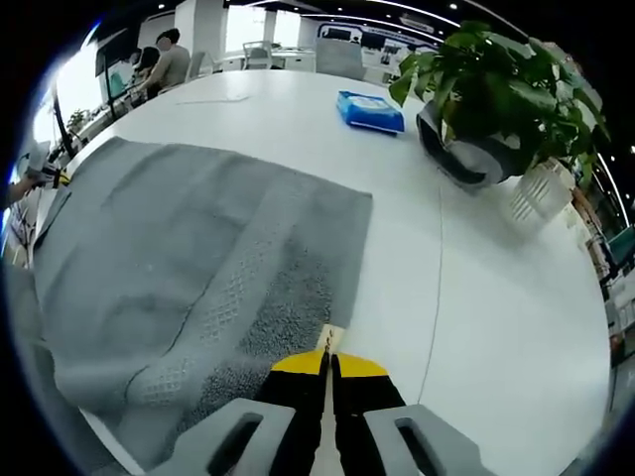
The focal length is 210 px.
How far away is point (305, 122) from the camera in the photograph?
30.3 centimetres

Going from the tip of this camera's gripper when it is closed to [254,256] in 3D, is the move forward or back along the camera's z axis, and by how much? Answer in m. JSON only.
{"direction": "forward", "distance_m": 0.021}

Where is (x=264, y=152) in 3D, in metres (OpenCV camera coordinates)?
(-0.076, -0.126, 0.233)

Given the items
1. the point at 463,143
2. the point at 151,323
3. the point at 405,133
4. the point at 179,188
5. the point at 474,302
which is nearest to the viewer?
the point at 151,323

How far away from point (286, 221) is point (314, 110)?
0.31 metres

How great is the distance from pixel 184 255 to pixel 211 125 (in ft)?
0.92

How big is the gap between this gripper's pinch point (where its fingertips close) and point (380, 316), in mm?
31

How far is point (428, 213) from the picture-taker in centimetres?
20.7

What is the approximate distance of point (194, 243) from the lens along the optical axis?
0.481 feet

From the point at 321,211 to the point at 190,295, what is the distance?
129 millimetres

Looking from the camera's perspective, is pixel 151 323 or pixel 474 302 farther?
pixel 474 302

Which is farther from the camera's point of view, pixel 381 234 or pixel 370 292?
pixel 381 234

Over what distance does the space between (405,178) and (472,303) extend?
17.0cm

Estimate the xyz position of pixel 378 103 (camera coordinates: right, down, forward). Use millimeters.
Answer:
(109, -304, 337)

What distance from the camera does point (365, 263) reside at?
0.526 feet

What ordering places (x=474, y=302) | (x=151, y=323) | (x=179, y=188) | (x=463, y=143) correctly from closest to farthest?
1. (x=151, y=323)
2. (x=474, y=302)
3. (x=179, y=188)
4. (x=463, y=143)

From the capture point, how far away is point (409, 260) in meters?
0.17

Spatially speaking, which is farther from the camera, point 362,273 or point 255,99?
point 255,99

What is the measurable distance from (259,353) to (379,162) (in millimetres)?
255

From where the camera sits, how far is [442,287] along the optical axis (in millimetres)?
157

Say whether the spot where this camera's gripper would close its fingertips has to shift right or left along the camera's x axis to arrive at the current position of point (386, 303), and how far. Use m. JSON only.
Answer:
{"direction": "right", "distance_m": 0.033}

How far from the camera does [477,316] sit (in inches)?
5.67

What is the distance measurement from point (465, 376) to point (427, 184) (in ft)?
0.74

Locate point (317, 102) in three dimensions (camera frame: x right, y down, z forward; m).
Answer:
(-0.018, -0.340, 0.383)

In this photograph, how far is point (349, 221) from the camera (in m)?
0.18

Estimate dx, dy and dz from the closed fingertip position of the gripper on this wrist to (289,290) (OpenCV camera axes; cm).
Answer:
(-3.5, -3.0, 1.1)

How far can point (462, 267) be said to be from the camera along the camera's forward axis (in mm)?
173
